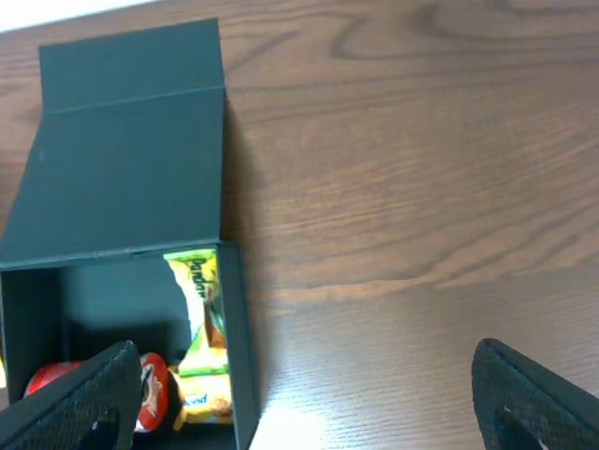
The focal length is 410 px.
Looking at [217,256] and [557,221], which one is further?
[557,221]

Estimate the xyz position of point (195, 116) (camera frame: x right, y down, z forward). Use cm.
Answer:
(-10.5, -10.9, 40.8)

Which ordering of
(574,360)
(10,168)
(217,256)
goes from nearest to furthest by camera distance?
(217,256)
(574,360)
(10,168)

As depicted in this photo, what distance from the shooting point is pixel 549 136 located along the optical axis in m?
0.40

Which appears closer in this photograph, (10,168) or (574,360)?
(574,360)

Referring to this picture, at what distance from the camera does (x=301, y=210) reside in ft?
1.36

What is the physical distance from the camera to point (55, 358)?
403 mm

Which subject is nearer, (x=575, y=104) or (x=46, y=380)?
(x=46, y=380)

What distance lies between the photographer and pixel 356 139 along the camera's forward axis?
16.30 inches

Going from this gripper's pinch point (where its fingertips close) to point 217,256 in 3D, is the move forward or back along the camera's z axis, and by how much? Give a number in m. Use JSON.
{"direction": "forward", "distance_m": 0.239}

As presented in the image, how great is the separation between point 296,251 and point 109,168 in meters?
0.20

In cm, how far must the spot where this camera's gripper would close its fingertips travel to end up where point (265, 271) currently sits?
31.9

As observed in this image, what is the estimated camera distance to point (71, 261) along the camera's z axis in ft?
1.14

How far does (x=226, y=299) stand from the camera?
0.34 m

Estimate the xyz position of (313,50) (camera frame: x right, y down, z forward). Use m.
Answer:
(0.015, -0.182, 0.422)

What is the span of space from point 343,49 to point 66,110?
0.30 m

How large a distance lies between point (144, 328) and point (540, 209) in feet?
1.36

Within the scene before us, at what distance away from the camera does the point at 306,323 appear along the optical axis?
406 mm

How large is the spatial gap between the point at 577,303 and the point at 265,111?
363 millimetres

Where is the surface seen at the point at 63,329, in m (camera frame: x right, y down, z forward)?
(-0.245, 0.108, 0.417)

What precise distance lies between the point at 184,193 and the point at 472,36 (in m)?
0.33

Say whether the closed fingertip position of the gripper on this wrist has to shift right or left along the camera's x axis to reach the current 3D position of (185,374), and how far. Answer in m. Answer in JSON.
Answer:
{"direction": "left", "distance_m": 0.106}

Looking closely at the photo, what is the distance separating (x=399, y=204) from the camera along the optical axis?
1.335 ft

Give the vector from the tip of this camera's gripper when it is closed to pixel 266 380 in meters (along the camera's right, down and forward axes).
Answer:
(-0.033, 0.121, 0.311)

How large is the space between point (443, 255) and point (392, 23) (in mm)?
245

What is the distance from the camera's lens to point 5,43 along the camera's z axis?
446mm

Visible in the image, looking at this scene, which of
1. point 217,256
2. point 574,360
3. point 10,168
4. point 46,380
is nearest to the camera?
point 217,256
